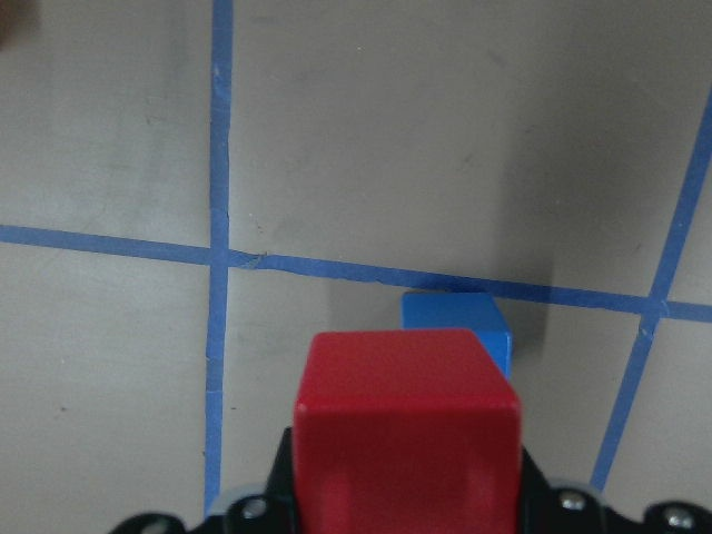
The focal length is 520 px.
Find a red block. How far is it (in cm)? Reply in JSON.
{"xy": [406, 444], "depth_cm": 11.7}
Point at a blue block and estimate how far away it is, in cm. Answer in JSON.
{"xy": [424, 310], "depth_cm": 25.8}
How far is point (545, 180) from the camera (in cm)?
26.0
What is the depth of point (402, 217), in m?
0.27
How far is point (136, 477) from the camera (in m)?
0.33
